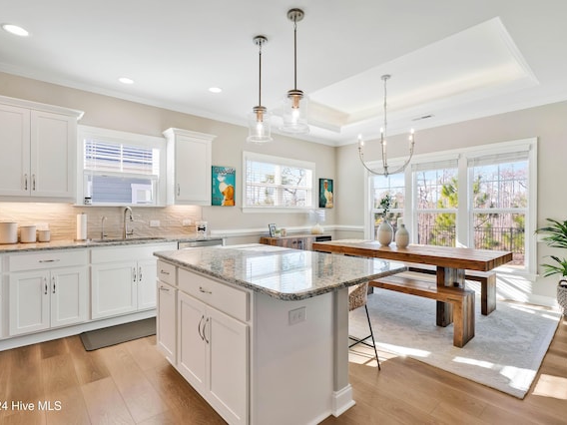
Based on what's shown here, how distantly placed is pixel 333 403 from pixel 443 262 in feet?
6.09

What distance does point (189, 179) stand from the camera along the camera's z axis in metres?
4.34

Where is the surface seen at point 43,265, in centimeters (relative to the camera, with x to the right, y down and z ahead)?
(-235, 52, 307)

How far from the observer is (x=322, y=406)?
192 cm

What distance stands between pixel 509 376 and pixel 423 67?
3.37 metres

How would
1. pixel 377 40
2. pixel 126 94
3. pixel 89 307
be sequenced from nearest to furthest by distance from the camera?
pixel 377 40, pixel 89 307, pixel 126 94

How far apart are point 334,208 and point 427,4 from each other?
474 cm

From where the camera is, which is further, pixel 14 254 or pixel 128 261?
pixel 128 261

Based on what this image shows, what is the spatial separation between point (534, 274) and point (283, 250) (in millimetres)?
3706

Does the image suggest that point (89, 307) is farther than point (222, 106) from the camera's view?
No

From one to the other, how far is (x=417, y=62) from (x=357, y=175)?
294cm

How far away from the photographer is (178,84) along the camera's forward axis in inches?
148

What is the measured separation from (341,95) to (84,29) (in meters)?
3.32

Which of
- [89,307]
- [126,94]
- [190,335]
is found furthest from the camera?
[126,94]

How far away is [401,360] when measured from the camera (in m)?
2.66

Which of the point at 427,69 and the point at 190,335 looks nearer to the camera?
the point at 190,335

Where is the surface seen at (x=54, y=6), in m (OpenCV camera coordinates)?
(-1.72, -1.55, 2.35)

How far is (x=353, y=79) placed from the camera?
4.10m

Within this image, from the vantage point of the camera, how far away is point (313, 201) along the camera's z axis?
20.8ft

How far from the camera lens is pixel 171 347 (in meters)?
2.46

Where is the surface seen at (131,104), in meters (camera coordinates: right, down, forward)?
(-2.01, -1.44, 4.11)

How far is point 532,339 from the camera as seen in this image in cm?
301

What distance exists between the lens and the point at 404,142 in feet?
18.0
